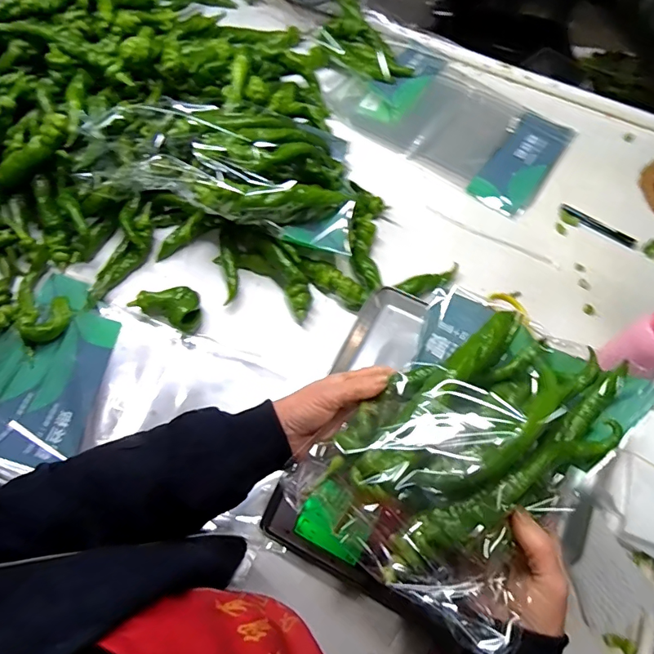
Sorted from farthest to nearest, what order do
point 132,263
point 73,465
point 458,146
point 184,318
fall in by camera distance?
point 458,146 > point 132,263 > point 184,318 > point 73,465

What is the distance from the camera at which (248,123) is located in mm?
711

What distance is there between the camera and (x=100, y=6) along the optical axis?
2.806ft

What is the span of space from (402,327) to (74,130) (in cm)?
59.0

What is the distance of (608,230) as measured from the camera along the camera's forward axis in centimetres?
84.6

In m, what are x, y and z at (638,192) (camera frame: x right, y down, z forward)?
(0.581, -0.251, 0.878)

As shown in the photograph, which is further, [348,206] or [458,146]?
[458,146]

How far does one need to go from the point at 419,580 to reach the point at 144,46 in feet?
2.69

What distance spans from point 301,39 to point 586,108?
647 millimetres

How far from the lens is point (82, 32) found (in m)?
0.84

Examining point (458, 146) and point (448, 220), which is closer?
point (448, 220)

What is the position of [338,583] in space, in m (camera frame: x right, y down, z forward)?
(0.014, 0.319, 0.569)

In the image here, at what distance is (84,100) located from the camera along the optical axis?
736 millimetres

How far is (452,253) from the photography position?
32.24 inches

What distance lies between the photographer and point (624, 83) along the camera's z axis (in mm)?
2206

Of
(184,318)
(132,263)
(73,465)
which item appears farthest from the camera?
(132,263)

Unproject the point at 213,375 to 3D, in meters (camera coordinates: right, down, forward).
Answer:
(-0.172, 0.074, 0.697)

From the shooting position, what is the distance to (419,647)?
54.5 centimetres

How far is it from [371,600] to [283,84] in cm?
91.1

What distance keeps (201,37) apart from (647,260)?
940 mm

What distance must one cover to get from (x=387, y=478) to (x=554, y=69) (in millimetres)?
2177

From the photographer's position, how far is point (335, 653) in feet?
1.77

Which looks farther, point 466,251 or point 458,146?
point 458,146
